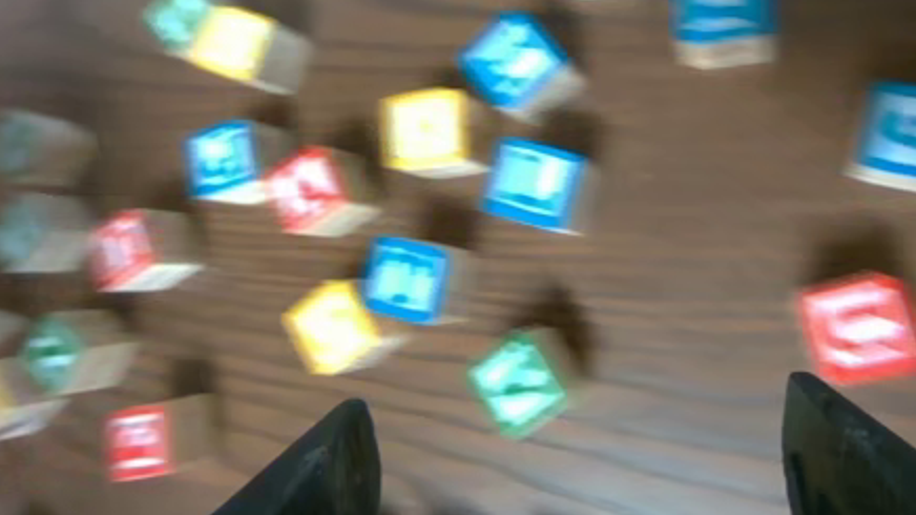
Need to align with the yellow block @ (234,38): what's my horizontal and vertical correction, in centimeters?
=> left: 15.1cm, up: 0.8cm
How far does the hand need to go straight ahead to be even with the green-edged block @ (522,381), in centimeters?
=> 13.0cm
Measure the gap from the fingertips to the blue block @ (536,181). Answer in centimeters.
=> 17.0cm
